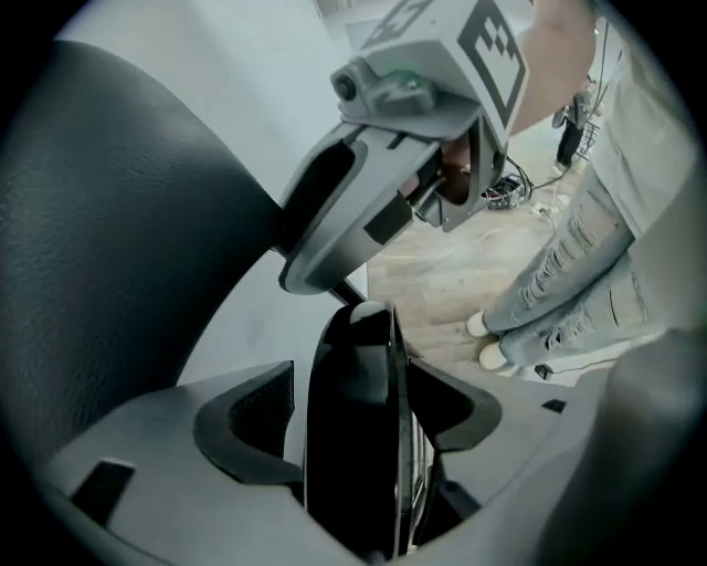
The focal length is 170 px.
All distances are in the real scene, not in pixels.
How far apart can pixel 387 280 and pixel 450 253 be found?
17.86 inches

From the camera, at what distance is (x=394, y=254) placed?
1.067 meters

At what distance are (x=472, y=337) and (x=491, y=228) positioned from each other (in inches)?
34.12

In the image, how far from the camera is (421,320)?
31.42 inches

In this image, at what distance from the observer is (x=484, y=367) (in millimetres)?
598

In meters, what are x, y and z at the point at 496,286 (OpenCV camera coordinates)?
(0.821, 0.031, 0.782)

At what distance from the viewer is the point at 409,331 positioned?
30.88 inches

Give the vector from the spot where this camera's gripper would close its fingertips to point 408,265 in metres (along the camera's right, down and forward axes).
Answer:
(0.331, -0.150, 0.884)

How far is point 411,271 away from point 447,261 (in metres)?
0.245

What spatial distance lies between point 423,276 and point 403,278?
0.117 meters

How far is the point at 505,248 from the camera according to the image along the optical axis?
890 millimetres

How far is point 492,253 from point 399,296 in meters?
0.703

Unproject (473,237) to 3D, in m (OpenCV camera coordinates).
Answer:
(0.838, -0.311, 0.996)

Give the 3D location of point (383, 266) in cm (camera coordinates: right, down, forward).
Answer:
(19.3, -9.2, 103.2)

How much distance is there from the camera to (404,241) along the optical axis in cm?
111.3

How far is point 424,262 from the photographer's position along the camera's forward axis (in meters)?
0.982

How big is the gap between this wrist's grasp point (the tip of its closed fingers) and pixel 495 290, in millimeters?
1040

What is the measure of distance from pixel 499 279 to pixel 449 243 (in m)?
0.393

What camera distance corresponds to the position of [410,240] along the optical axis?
1.108 metres

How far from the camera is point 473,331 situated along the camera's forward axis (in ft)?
2.214
